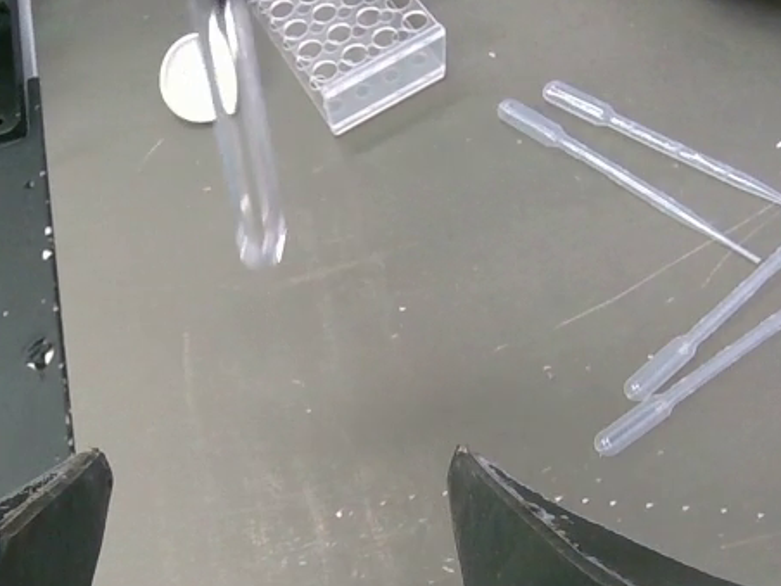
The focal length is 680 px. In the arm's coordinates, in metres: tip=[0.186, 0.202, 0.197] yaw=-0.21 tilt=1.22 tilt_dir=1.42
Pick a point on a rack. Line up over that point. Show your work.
Rack: pixel (356, 28)
Going straight down, the gripper lands at: (353, 553)
Error right in the image: about 0.014 m
Error up in the image: about 0.283 m
Image right, in the arm's axes = (cos(yaw), sin(yaw)) = (cos(-0.21), sin(-0.21)) = (0.978, -0.208)
Image up, in the arm's axes = (-sin(yaw), cos(yaw)) = (0.208, 0.978)
Move = error right * image right + error up * image up = 0.014 * (0.978, -0.208) + 0.283 * (0.208, 0.978) = (0.073, 0.274) m
New position = tip + move = (0.186, 0.202) + (0.073, 0.274) = (0.259, 0.476) m
Length of the move = sqrt(0.073^2 + 0.274^2) = 0.284 m
Lined up before the move (within 0.02 m)? 0.284 >= 0.02, so no
